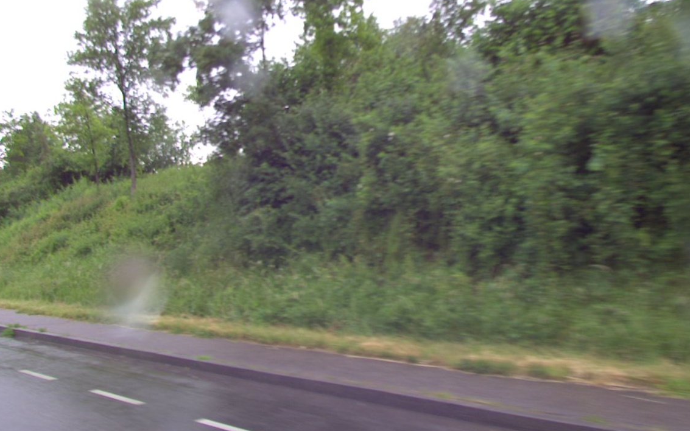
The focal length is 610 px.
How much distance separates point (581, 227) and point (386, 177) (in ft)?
14.3

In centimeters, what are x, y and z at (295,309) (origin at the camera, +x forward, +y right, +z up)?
(1079, -89, -164)

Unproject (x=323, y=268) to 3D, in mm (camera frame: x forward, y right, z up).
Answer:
(12190, -446, -1042)

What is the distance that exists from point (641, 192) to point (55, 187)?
3523 centimetres

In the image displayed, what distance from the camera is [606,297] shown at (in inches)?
334

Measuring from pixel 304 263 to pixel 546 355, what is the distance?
5.90 m

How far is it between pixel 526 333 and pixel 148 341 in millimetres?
5859

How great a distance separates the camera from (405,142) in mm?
12147

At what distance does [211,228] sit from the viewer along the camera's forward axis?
16359mm

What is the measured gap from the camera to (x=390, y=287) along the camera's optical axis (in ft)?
35.4

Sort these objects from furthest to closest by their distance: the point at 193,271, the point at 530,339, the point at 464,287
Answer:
the point at 193,271 > the point at 464,287 > the point at 530,339

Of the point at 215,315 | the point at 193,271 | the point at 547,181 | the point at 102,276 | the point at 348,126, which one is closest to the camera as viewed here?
the point at 547,181

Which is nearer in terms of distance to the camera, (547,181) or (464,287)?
(547,181)

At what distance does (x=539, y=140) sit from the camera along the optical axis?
10.5 meters

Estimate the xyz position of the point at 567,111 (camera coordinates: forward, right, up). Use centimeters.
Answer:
(971, 341, 155)

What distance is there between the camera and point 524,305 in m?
8.83

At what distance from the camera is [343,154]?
45.7ft

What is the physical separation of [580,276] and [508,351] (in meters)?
2.14

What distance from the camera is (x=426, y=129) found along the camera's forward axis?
1200cm

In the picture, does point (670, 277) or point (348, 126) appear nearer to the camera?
point (670, 277)

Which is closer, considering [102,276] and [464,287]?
[464,287]

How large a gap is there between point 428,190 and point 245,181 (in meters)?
5.39

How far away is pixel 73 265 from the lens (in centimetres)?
1870
